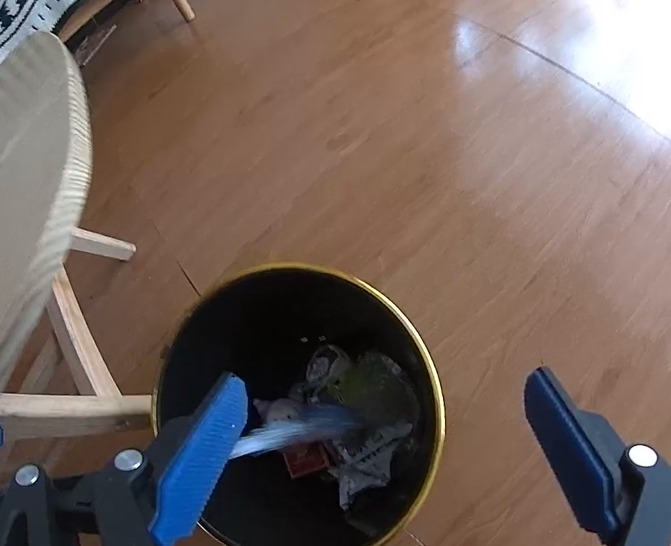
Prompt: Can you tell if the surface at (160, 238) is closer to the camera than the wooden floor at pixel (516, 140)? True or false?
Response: false

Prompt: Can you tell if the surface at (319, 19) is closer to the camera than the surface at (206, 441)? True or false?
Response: false

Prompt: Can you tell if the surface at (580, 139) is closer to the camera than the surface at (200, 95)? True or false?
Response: true

